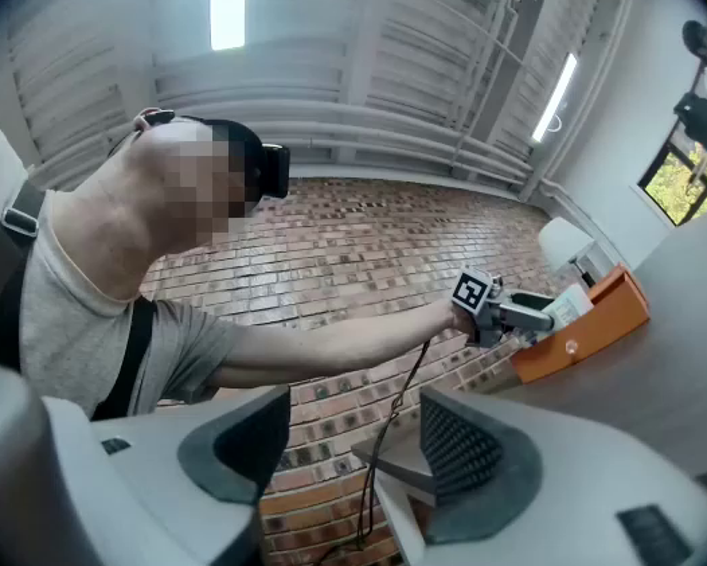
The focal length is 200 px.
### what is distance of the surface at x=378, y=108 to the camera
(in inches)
61.2

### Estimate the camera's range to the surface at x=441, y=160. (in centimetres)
171.7

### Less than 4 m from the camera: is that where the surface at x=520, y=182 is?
Yes

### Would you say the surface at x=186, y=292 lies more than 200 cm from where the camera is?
No

